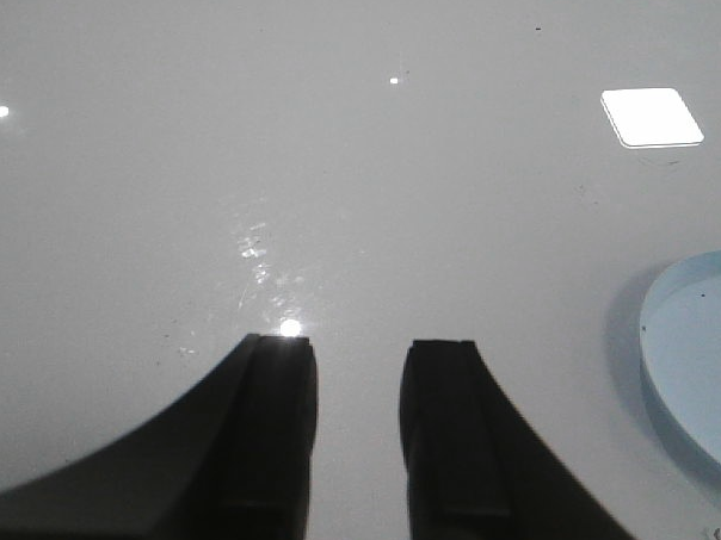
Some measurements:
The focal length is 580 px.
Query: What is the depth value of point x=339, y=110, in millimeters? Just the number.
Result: 548
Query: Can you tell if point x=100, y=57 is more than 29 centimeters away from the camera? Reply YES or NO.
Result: YES
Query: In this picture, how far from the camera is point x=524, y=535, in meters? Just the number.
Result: 0.068
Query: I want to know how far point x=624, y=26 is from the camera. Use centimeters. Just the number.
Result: 63.0
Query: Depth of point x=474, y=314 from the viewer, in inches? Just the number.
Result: 16.6
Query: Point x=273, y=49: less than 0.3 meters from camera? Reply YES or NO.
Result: NO
